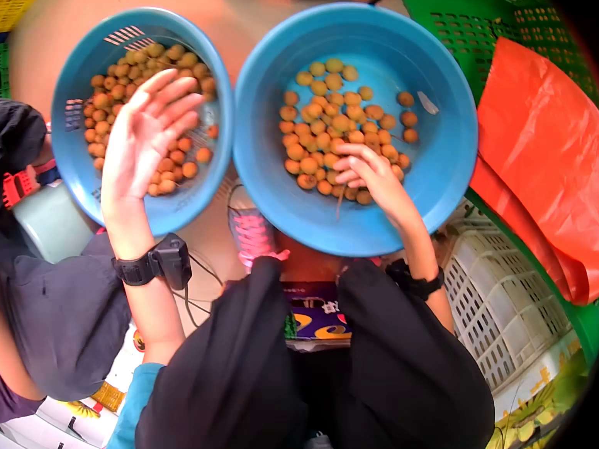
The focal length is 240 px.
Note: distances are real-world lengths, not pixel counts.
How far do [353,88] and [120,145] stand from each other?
13.61 inches

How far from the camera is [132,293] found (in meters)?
0.23

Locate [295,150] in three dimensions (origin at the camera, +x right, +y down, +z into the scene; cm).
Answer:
(-0.4, -11.5, 36.1)

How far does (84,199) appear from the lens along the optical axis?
308 mm

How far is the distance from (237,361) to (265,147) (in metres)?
0.28

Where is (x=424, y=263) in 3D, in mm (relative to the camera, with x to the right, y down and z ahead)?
(166, 50, 280)

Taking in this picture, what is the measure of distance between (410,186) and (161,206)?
0.45 m

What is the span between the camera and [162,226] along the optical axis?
1.101ft

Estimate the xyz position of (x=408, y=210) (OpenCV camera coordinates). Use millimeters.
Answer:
(135, -16, 270)

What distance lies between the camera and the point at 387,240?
1.205 feet

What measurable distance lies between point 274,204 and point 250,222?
0.10m

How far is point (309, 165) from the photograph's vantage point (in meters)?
0.37

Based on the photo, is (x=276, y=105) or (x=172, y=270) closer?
(x=172, y=270)

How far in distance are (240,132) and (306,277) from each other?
0.36 meters

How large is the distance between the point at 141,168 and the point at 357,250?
31.0cm

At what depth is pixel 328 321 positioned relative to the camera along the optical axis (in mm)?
446

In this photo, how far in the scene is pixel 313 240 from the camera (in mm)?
339

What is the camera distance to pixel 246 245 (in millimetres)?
419

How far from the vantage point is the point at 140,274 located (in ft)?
0.71
